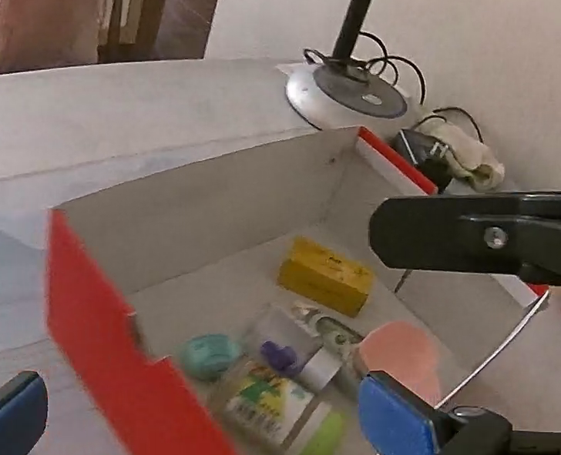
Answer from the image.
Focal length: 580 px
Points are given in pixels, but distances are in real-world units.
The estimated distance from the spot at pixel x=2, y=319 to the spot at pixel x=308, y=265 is 23cm.
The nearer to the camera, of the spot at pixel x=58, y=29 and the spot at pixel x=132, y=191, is the spot at pixel x=132, y=191.
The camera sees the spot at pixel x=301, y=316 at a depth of 42cm.
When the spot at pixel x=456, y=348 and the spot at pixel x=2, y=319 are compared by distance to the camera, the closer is the spot at pixel x=2, y=319.
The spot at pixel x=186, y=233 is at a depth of 40cm.
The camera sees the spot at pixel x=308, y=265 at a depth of 44cm.
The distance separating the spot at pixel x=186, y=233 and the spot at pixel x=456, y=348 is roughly 24cm.
